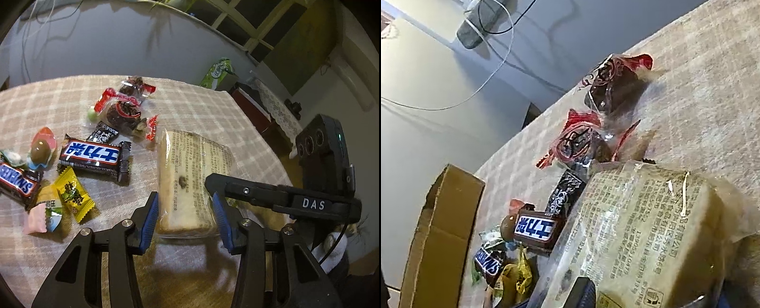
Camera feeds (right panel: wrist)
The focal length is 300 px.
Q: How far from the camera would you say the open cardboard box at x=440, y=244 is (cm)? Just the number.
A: 35.8
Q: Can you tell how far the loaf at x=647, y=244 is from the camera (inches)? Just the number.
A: 4.2
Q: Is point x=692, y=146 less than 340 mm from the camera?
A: Yes.
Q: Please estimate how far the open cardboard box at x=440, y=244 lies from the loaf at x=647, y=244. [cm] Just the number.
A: 33.1
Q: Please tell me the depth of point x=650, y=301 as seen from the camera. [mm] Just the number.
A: 93
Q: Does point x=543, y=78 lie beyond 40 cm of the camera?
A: Yes.
